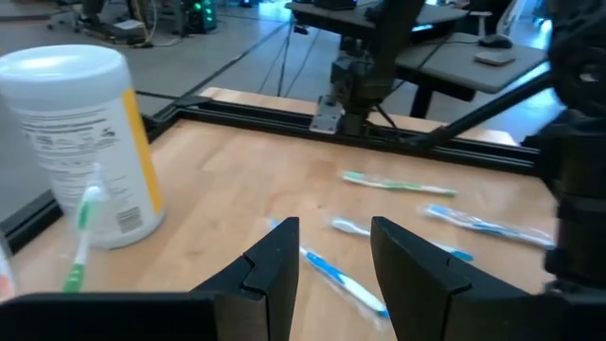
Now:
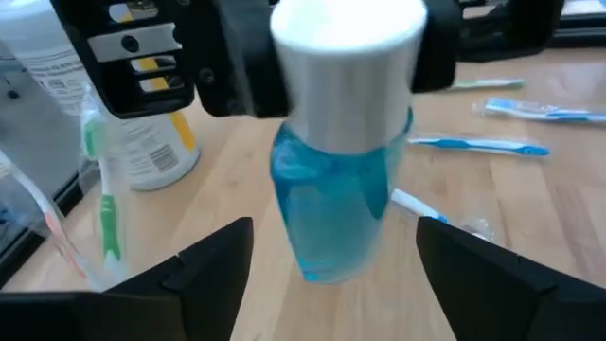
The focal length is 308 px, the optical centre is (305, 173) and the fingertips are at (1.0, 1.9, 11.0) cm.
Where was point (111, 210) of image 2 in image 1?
[78, 279]
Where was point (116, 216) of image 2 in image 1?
[82, 285]
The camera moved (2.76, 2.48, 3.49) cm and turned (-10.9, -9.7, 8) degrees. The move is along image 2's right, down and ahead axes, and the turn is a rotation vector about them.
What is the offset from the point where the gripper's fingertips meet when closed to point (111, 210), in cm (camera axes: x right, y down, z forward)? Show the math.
Match in image 1: (78, 279)
Lens distortion: small
With the camera's turn undone = (78, 279) rotated by (10.9, 9.7, -8) degrees = (169, 233)
Shift in x = 169 - 111 = 58 px
Pixels from centre = 169 - 305 = -136 px
Depth = (focal length · move right - pixels from centre · move ahead) / shift = (308 · 2.76 - (-136) · 3.49) / 58 = (850.08 - (-474.64)) / 58 = 1324.72 / 58 = 22.8 cm
Right of the camera ≈ -14.6 cm
Down from the camera ≈ 2.8 cm
Offset = (right, down, depth) - fingertips = (-14.6, 2.8, 22.8) - (1.0, 1.9, 11.0) = (-15.6, 0.9, 11.8) cm
Would closing now pinch that exact spot? no
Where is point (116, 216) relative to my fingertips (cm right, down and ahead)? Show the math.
Match in image 1: (82, 285)
Lens distortion: small
With the camera's turn undone = (82, 285) rotated by (10.9, 9.7, -8) degrees = (173, 237)
Shift in x = 173 - 116 = 57 px
Pixels from centre = 173 - 305 = -132 px
Depth = (focal length · move right - pixels from centre · move ahead) / shift = (308 · 2.76 - (-132) · 3.49) / 57 = (850.08 - (-460.68)) / 57 = 1310.76 / 57 = 23.0 cm
Right of the camera = (x - centre x) · depth / focal length = (116 - 305) · 23.0 / 308 = -14.1 cm
Down from the camera = (y - centre y) · depth / focal length = (216 - 173) · 23.0 / 308 = 3.2 cm
Offset = (right, down, depth) - fingertips = (-14.1, 3.2, 23.0) - (1.0, 1.9, 11.0) = (-15.1, 1.3, 12.0) cm
Would closing now pinch that exact spot? no
